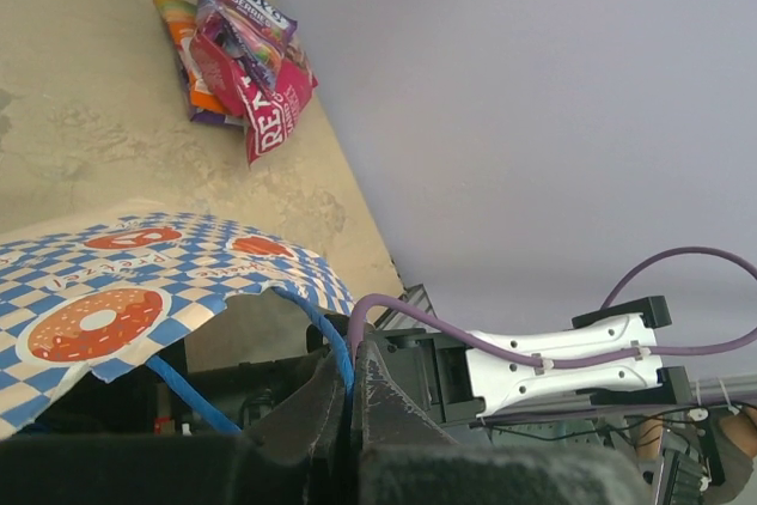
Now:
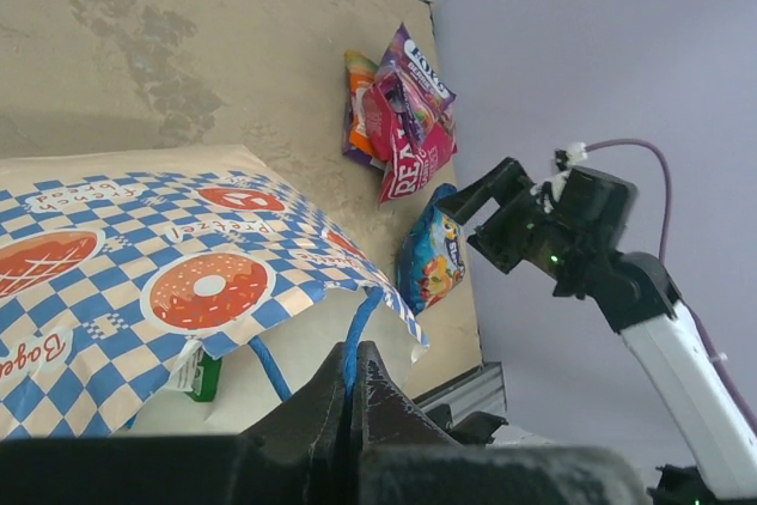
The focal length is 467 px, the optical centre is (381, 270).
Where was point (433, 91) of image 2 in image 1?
[269, 23]
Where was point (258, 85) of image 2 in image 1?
[54, 62]
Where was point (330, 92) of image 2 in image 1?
[151, 51]
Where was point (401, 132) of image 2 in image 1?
[246, 79]
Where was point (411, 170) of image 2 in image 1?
[272, 119]
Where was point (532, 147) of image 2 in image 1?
[393, 60]
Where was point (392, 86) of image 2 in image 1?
[220, 28]
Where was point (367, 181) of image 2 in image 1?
[229, 142]
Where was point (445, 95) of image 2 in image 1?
[284, 24]
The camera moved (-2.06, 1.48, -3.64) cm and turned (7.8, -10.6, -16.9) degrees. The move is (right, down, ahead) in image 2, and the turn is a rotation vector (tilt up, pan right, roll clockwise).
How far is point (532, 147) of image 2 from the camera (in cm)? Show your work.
In image 1: (393, 60)
Lens distortion: small
With the camera's turn undone = (393, 60) rotated by (-7.8, 10.6, 16.9) degrees = (528, 151)
Shift in x = 528 - 532 = -4 px, too small to triangulate
Depth ≈ 83.8 cm
